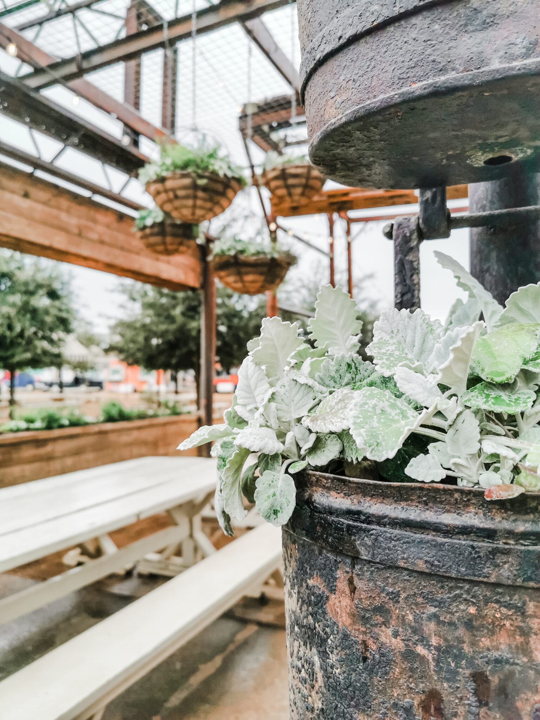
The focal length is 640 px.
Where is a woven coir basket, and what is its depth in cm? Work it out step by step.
Location: (193, 194)
Edge pixels: (147, 191), (235, 194)
Span in the image = sqrt((235 - 147)^2 + (194 - 191)^2) = 88 px
Physical span ≈ 38.6 cm
Distance = focal length * physical span / span in the image = 640 * 38.6 / 88 = 280.7 cm
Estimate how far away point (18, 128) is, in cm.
364.7
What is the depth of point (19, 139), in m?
3.666
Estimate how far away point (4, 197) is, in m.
3.584
